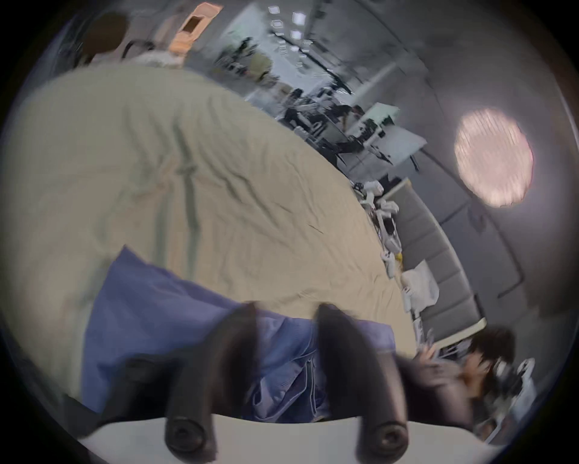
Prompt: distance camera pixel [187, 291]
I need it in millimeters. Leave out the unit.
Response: 143

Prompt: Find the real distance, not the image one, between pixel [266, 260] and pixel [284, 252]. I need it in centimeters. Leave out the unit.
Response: 4.3

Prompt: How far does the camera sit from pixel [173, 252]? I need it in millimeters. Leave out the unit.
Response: 159

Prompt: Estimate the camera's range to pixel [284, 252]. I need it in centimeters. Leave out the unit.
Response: 28.2

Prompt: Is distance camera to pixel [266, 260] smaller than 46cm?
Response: Yes

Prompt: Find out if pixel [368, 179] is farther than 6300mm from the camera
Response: No

